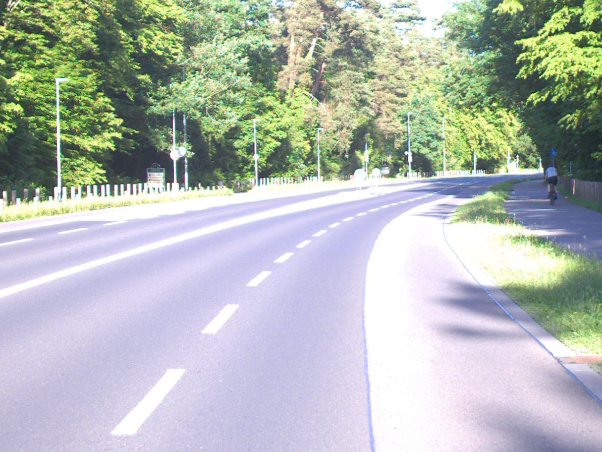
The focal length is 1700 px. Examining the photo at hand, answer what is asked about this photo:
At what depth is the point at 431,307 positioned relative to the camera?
1909 cm

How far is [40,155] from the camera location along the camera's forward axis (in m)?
73.6

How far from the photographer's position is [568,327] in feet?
54.8

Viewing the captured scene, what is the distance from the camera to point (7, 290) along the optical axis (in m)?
21.2

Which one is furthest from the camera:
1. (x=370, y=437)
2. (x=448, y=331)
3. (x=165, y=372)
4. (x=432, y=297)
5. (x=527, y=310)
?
(x=432, y=297)

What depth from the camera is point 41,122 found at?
73595 mm

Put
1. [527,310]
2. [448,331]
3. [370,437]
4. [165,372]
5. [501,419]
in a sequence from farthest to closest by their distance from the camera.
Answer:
[527,310]
[448,331]
[165,372]
[501,419]
[370,437]

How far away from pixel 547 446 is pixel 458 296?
1095cm

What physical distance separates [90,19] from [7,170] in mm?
13009

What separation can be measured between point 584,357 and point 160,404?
4.44 m

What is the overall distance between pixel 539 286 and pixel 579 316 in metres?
4.42

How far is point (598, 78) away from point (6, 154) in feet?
81.9

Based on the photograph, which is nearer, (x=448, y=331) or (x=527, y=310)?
(x=448, y=331)

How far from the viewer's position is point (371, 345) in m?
14.8

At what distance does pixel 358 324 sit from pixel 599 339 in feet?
8.74

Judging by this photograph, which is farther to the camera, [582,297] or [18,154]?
[18,154]

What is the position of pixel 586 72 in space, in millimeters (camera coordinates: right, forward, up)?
(11811, 69657, 6269)

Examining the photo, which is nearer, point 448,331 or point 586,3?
point 448,331

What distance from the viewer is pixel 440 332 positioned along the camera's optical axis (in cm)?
1596

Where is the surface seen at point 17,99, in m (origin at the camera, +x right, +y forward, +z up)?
(-11.01, 66.31, 4.87)

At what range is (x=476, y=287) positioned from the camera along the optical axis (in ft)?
73.0

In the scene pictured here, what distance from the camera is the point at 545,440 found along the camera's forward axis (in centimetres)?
988

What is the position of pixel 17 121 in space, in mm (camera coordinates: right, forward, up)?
(-10950, 65908, 4013)
